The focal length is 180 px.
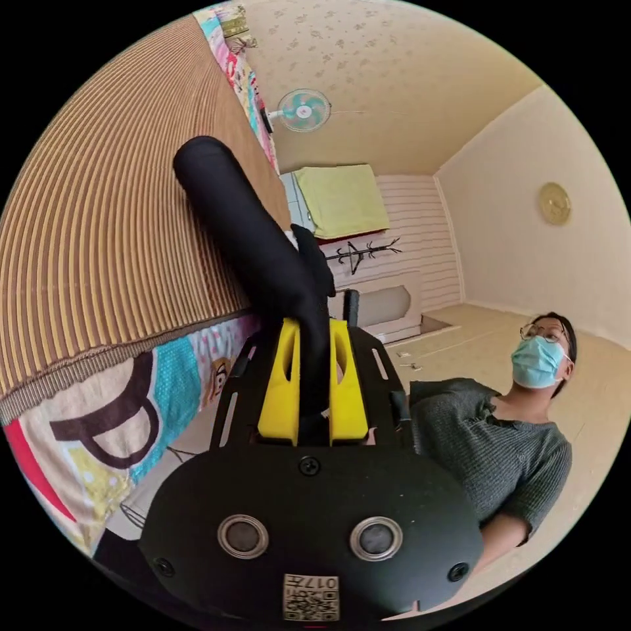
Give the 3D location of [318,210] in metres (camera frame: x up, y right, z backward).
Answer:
(1.429, 0.001, -2.124)

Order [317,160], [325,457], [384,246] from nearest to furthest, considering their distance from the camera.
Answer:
[325,457], [317,160], [384,246]

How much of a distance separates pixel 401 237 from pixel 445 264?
958 millimetres

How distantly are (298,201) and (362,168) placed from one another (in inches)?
43.81

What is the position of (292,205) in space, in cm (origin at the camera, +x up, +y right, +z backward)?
(147.8, -32.4, -206.1)

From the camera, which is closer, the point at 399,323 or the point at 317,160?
the point at 317,160

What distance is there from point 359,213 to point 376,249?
621 millimetres

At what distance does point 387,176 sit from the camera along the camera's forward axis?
7.630 ft

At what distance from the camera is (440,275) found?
107.50 inches

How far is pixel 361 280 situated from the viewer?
2817mm

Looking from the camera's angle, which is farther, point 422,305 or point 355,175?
point 422,305

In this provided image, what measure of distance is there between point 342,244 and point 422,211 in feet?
4.988

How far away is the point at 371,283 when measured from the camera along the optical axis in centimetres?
281.4

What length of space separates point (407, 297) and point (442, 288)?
723mm

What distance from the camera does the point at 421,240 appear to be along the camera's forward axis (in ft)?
8.451

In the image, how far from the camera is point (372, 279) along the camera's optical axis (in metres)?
2.794

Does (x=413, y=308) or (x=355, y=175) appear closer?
(x=355, y=175)

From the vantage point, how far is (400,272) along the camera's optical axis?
2.744 meters

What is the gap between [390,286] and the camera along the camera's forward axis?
9.255ft

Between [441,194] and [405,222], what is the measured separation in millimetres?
963

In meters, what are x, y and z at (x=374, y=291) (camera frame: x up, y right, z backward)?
(0.489, 0.906, -2.853)

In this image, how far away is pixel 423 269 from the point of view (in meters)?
2.715

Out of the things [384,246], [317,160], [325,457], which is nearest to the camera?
[325,457]
